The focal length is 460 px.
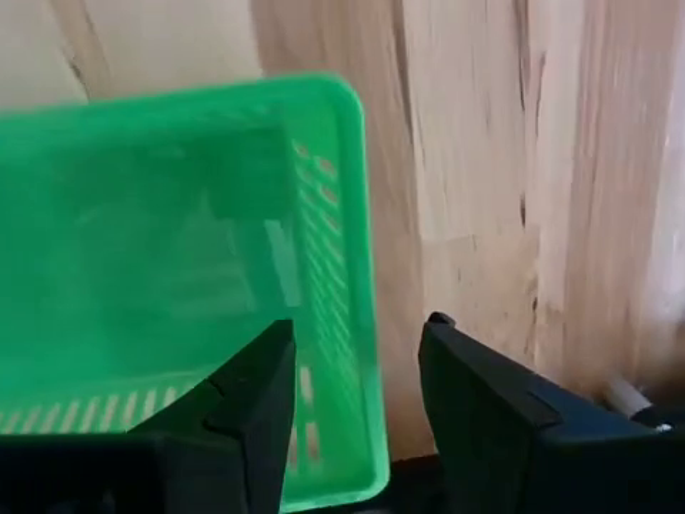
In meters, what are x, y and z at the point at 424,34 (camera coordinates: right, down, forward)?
(0.025, -0.068, 0.144)

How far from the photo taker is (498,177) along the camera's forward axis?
0.166 m

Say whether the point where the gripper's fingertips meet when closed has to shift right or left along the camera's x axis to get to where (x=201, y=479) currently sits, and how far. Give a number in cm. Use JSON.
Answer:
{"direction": "left", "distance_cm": 1.7}

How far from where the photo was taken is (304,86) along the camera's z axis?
0.313 feet

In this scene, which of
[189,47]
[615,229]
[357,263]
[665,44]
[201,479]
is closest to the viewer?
[201,479]

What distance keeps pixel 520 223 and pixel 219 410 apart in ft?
0.470

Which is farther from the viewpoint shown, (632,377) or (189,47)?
(632,377)

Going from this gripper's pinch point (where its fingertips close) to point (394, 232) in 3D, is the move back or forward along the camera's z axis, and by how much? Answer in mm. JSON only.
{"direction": "forward", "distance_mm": 59}

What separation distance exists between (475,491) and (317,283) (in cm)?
9.6

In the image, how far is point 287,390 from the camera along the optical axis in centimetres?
8.9

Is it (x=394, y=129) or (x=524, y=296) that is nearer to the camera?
(x=394, y=129)

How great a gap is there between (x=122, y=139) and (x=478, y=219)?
0.408 ft

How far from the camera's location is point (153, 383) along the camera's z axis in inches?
6.89

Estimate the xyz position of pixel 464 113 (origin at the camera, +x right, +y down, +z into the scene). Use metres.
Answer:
(0.040, -0.047, 0.155)

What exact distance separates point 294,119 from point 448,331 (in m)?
0.083

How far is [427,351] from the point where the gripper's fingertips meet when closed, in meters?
0.017

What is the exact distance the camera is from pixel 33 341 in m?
0.162

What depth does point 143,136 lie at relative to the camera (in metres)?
0.141

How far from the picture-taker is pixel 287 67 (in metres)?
0.141

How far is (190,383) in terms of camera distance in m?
0.176

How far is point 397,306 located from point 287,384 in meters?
0.098

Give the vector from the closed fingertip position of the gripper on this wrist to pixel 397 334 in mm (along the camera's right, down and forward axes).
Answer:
(17, 12, 77)

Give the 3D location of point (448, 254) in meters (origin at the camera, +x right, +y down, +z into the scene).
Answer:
(0.039, -0.001, 0.176)

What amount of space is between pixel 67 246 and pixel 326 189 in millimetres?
92

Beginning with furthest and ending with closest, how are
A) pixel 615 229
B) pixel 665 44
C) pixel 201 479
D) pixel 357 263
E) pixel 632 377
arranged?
pixel 632 377, pixel 615 229, pixel 665 44, pixel 357 263, pixel 201 479

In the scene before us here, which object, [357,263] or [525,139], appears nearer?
[357,263]

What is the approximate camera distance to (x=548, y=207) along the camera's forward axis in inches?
6.84
